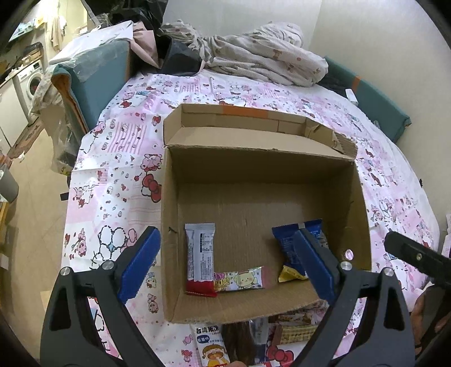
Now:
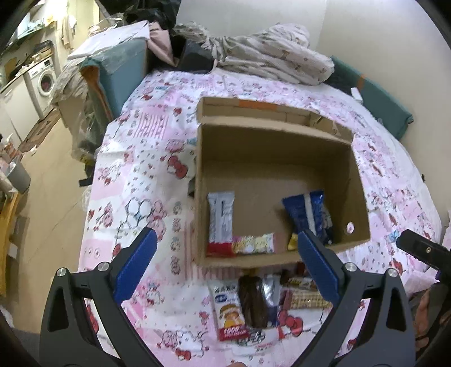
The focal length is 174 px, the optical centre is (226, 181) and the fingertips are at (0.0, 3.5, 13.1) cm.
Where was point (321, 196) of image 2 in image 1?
[319, 225]
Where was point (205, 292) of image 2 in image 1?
[186, 330]
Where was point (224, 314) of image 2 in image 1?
[207, 354]
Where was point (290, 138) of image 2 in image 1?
[283, 157]
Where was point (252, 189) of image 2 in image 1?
[238, 217]
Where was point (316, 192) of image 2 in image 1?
[313, 221]
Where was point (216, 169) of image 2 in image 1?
[194, 194]
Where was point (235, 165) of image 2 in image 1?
[216, 188]
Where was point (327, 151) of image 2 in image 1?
[326, 170]
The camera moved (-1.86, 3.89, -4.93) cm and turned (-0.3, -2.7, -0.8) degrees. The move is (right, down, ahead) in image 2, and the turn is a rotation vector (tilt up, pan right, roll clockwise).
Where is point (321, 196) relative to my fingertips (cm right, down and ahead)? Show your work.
Match in image 1: (319, 225)
Lens distortion: too large to triangulate
Depth by eye ≈ 25.9 cm
Right of the camera ≈ 15.9 cm
Down from the camera ≈ 2.6 cm
From the fingertips = (right, down, depth) - fingertips = (15.9, 2.6, 25.9) - (0.0, 3.5, 13.1) = (15.9, -0.9, 12.8) cm
Between the fingers? no
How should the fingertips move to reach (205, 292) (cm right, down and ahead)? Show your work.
Match in image 1: (186, 330)
Lens distortion: too large to triangulate
Depth by eye ≈ 22.1 cm
Right of the camera ≈ -3.2 cm
Down from the camera ≈ 16.7 cm
From the fingertips = (right, down, depth) - fingertips = (-3.2, 16.7, 22.1) - (0.0, 3.5, 13.1) = (-3.2, 13.2, 9.0) cm
Between the fingers? no
